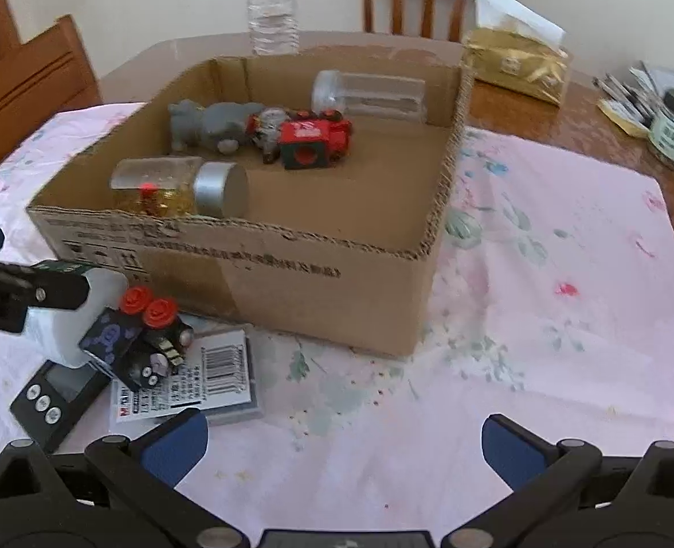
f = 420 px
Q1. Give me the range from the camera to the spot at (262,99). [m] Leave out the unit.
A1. 0.394

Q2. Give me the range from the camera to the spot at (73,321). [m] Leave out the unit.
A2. 0.194

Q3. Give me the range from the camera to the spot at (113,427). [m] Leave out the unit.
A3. 0.195

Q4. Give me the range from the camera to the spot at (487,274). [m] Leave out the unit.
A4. 0.259

